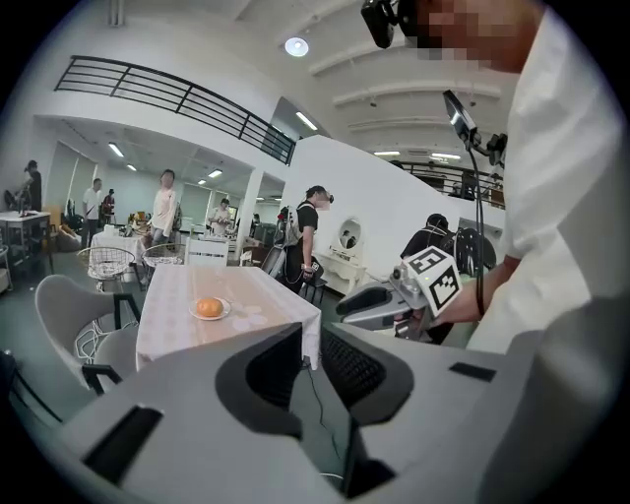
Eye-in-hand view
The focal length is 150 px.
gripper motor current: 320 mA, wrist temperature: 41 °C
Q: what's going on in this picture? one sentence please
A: it's a fisheye view from a gripper in a big, busy indoor room, with several people around and a covered table in front.
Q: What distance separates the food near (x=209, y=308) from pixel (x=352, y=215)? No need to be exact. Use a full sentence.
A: Measured in 3D, the distance from the food near (x=209, y=308) to pixel (x=352, y=215) is 2.7 meters.
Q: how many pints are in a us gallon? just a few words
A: eight pints
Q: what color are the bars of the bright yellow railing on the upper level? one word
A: black
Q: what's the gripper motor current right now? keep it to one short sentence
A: the gripper motor current is 320 mA.
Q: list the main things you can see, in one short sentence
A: there's a table, chairs, a plate with a round orange-brown item on it, a mirror, a railing and several people.
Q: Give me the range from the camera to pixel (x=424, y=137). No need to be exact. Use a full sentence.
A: The picture puts pixel (x=424, y=137) at a depth of 4.2 meters.
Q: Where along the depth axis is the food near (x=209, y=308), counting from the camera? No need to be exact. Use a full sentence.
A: The food near (x=209, y=308) has a depth from the camera of 0.4 meters.
